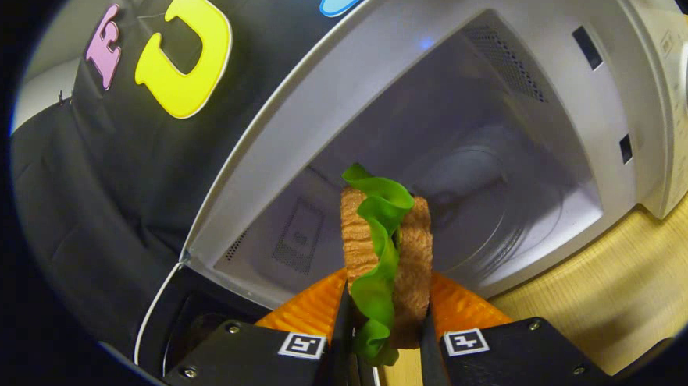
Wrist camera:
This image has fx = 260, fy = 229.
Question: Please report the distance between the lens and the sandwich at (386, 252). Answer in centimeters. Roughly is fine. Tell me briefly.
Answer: Roughly 10 centimetres from the viewpoint.

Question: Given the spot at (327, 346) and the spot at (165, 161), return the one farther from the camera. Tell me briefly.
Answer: The spot at (165, 161) is further.

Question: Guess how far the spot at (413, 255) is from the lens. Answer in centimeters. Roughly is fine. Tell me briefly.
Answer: 10 centimetres or so.

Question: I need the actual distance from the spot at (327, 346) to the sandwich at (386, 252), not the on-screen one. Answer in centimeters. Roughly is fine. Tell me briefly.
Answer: 5 centimetres

